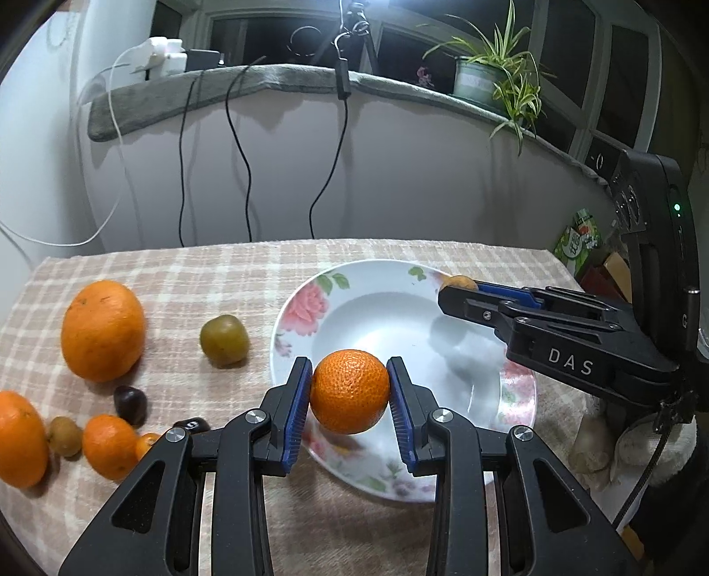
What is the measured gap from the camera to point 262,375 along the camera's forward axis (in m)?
0.166

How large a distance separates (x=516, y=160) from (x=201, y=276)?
60.8cm

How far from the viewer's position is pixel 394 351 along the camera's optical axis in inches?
7.39

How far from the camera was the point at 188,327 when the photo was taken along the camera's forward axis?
18.1cm

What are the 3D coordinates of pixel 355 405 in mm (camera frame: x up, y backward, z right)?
(-41, -94, 2)

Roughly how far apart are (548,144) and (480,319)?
59.5 centimetres

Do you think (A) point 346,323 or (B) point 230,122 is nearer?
(A) point 346,323

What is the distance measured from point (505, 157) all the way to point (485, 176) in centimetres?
6.7

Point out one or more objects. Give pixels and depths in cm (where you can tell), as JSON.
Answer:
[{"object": "green fruit", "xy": [223, 340], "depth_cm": 15.3}, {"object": "brown fruit", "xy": [64, 436]}, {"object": "small orange mandarin", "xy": [349, 390], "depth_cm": 9.6}, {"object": "white flowered plate", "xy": [301, 305], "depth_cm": 17.5}, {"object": "checked cloth", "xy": [212, 275], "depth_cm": 22.5}]

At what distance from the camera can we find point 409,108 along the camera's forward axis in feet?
1.164

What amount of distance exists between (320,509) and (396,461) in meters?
0.049

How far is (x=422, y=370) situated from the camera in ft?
0.589

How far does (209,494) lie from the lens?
0.102m

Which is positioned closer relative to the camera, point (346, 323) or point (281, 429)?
point (281, 429)

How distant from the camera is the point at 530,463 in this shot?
0.049 metres

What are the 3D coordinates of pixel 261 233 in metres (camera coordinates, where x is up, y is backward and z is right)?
(0.110, -0.460, -0.157)

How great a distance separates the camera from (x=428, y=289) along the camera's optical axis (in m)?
0.217

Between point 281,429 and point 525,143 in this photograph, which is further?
point 525,143
